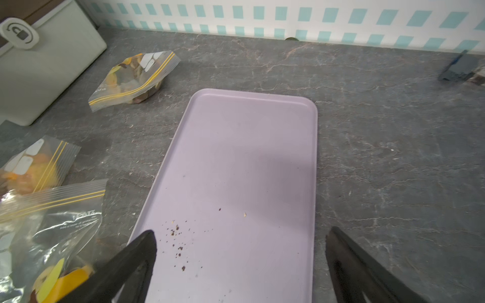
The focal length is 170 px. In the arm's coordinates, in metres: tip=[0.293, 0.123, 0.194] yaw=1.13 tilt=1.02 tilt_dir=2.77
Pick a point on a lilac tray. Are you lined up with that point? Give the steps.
Lilac tray: pixel (231, 198)
Going straight down, the gripper lands at: (253, 252)
Error right in the picture ~ -0.034 m
Error up in the picture ~ 0.074 m
Picture right, in the arm's axes = (cos(yaw), sin(yaw)) = (cos(1.13), sin(1.13)) = (0.427, 0.904)
Picture up, in the arm's axes = (-sin(yaw), cos(yaw)) = (-0.904, 0.427)
Move = error right * picture right + error up * picture up = -0.034 * (0.427, 0.904) + 0.074 * (-0.904, 0.427) = (-0.081, 0.001) m
New position = tip + move = (0.293, 0.123) + (-0.081, 0.001) = (0.212, 0.124) m
Distance to move = sqrt((-0.081)**2 + 0.001**2) = 0.081 m
Lined up (within 0.02 m)? 0.081 >= 0.02, so no
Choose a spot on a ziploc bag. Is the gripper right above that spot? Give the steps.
Ziploc bag: pixel (132, 81)
Going straight down, the gripper lands at: (253, 252)
Error right in the picture ~ -0.235 m
Error up in the picture ~ 0.283 m
Picture right, in the arm's axes = (cos(yaw), sin(yaw)) = (cos(1.13), sin(1.13)) = (0.427, 0.904)
Picture up, in the arm's axes = (-sin(yaw), cos(yaw)) = (-0.904, 0.427)
Move = error right * picture right + error up * picture up = -0.235 * (0.427, 0.904) + 0.283 * (-0.904, 0.427) = (-0.356, -0.092) m
New position = tip + move = (0.293, 0.123) + (-0.356, -0.092) = (-0.063, 0.031) m
Distance to move = sqrt((-0.356)**2 + (-0.092)**2) = 0.368 m
Lined up (within 0.02 m)? 0.368 >= 0.02, so no
